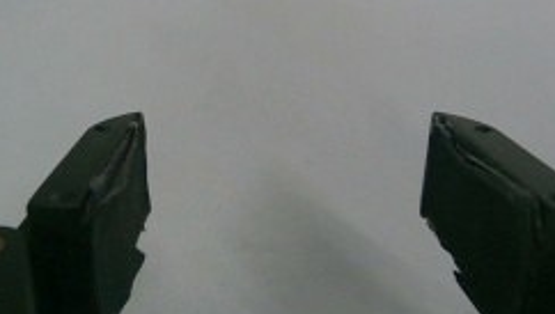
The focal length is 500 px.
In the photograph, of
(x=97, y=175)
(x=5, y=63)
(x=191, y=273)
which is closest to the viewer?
(x=97, y=175)

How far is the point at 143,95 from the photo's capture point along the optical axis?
6.02 inches

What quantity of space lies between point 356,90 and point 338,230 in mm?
47

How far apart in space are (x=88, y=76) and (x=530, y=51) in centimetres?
14.9

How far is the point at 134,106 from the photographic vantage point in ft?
0.50

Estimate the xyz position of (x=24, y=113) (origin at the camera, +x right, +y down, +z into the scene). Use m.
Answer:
(-0.077, -0.013, 0.147)

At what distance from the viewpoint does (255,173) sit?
14.6 centimetres

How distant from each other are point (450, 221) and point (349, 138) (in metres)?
0.06

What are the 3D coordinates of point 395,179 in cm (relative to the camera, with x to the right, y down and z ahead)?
(3.4, 0.6, 14.9)

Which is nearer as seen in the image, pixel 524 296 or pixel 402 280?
pixel 524 296

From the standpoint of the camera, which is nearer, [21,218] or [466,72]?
[21,218]

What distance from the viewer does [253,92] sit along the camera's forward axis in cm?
15.7

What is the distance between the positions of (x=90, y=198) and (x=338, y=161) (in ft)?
0.30

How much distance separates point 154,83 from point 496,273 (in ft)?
0.37

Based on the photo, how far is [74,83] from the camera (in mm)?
152

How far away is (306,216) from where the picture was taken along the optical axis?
0.14 meters

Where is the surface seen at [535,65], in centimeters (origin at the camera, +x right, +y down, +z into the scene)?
(8.7, -3.1, 17.2)

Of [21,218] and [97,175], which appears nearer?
[97,175]

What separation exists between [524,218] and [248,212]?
0.08 meters

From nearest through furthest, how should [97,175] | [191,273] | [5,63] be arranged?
[97,175] < [191,273] < [5,63]

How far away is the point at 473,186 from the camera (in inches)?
3.33

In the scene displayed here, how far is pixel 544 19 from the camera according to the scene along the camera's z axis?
181mm

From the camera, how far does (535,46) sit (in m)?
0.17
